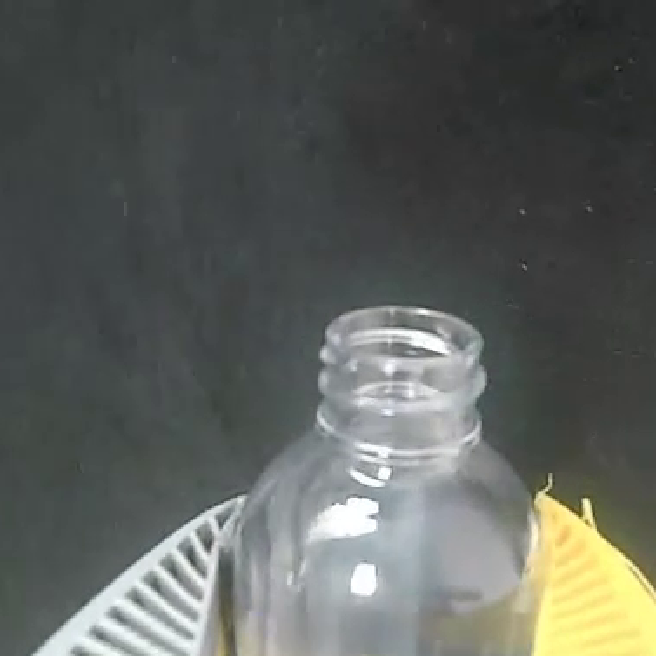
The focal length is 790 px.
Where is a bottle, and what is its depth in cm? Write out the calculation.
Position in the image: (385, 604)
Edge pixels: (235, 570), (529, 570)
Span in the image = 529 - 235 = 294 px
Physical span ≈ 4.0 cm
Depth = focal length × physical span / span in the image = 790 × 4.0 / 294 = 10.7 cm
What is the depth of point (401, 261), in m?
0.18
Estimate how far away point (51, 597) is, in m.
0.22
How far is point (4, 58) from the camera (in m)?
0.16
